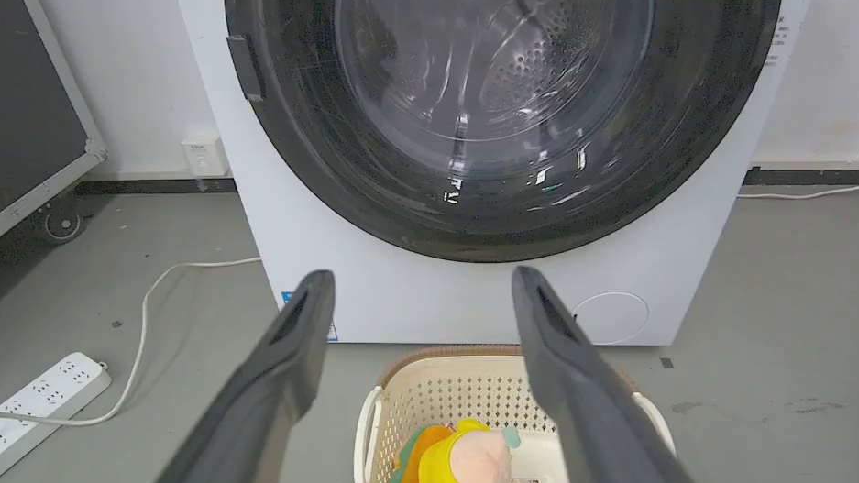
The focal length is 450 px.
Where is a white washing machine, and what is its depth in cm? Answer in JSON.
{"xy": [490, 95], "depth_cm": 51.1}
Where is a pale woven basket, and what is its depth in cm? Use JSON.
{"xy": [449, 384], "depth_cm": 57.1}
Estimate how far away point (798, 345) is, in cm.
71.3
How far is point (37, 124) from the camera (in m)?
0.93
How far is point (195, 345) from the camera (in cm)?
78.6
